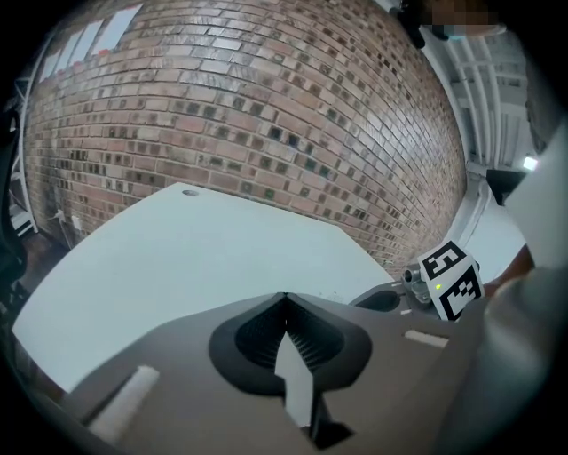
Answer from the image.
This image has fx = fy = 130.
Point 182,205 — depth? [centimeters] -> About 30.4 cm.
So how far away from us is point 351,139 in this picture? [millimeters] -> 513 mm.
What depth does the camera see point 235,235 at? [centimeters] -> Approximately 28.9 cm.
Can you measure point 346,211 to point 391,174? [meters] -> About 0.389 m, straight-line.
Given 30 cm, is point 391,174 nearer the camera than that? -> no
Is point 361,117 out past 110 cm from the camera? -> no
